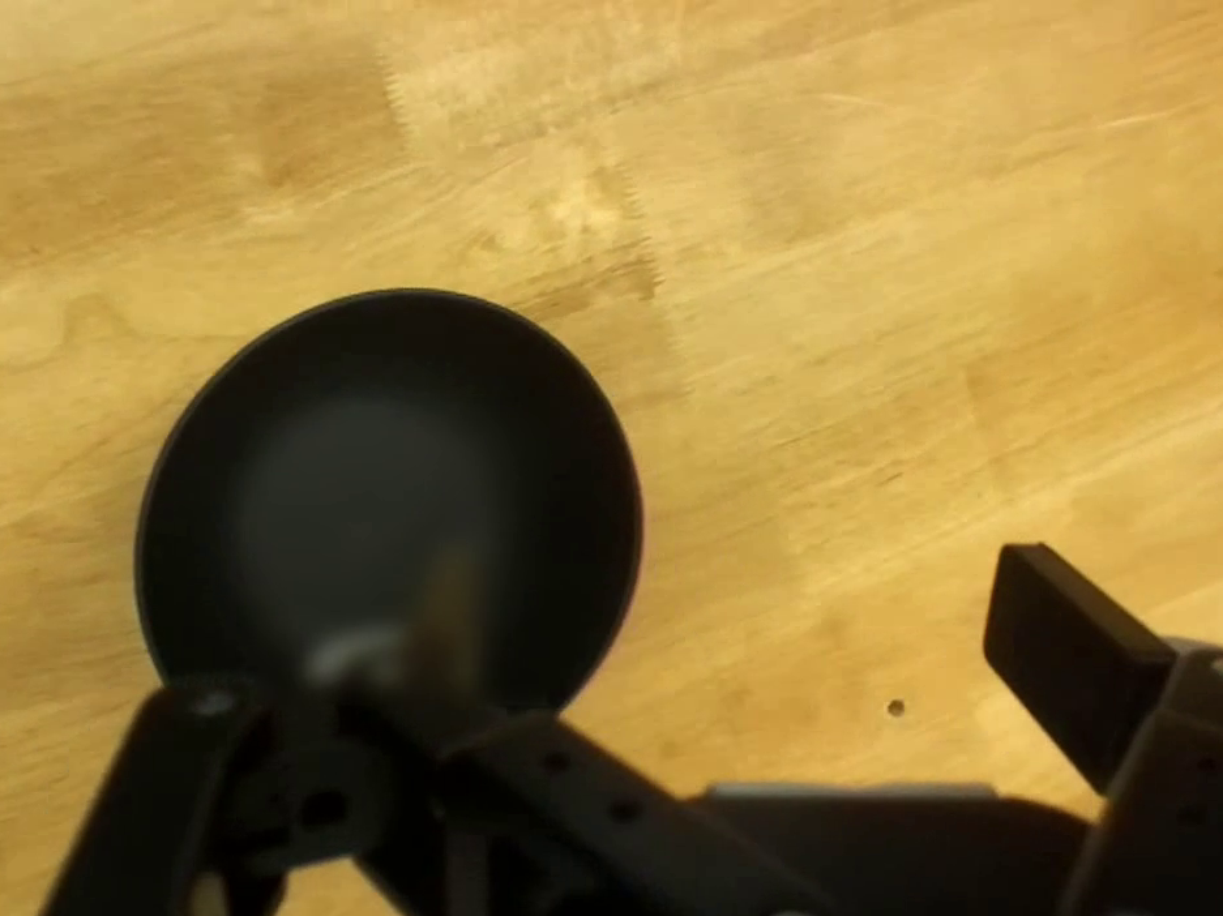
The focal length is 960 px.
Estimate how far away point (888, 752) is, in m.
0.45
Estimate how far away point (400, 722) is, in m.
0.10
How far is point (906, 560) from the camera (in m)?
0.44
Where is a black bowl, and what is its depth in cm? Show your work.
Position in the image: (401, 439)
Edges: (155, 472), (641, 514)
Span in pixels = √((641 - 155)² + (514 - 472)²) = 488 px
Actual span ≈ 17.1 cm
Distance from the camera = focal length · actual span / span in pixels = 960 · 17.1 / 488 = 33.6 cm
